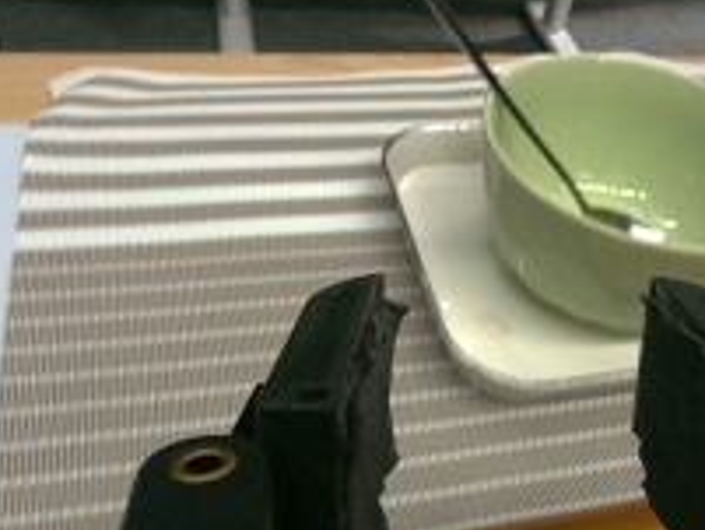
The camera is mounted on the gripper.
Operator: closer one? point (240, 510) / point (57, 96)
Robot: point (240, 510)
Operator: I'm wondering how far point (57, 96) is from point (1, 429). Use metres. Round it.
Robot: 0.21 metres
Operator: How far is point (327, 352) to point (594, 475), in metres? Round it.
Robot: 0.18 metres
Operator: Say how far point (240, 510) is from point (106, 187). Use metres. Round it.
Robot: 0.28 metres
Operator: How far away does point (594, 475) sit from the point where this was shot, in metres? Round it.
Robot: 0.24 metres
